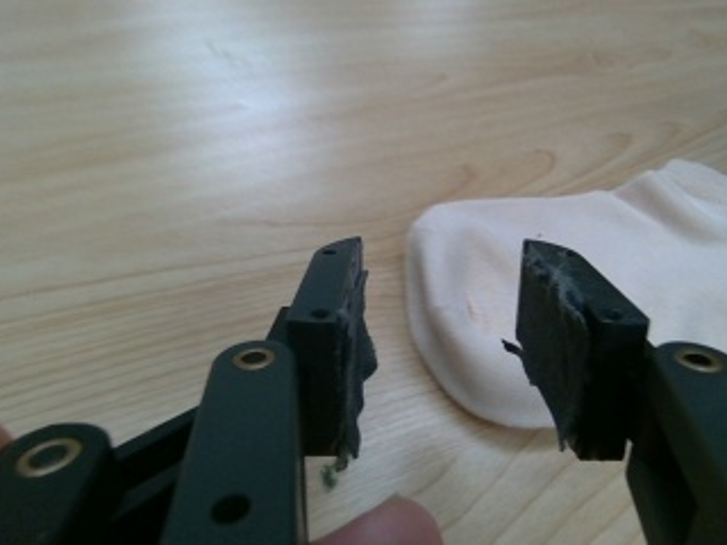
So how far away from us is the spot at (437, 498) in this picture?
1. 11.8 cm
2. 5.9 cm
1. 11.8 cm
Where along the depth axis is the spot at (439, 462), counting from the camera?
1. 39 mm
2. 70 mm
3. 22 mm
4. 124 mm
4. 124 mm
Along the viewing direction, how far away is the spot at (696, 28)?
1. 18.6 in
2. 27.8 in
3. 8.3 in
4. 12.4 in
4. 12.4 in
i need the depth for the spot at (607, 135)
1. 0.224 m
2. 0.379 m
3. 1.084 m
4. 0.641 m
1. 0.224 m
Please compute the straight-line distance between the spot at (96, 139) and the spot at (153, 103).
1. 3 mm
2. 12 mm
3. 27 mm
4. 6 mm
3. 27 mm
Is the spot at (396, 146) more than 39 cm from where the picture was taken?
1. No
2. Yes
1. No
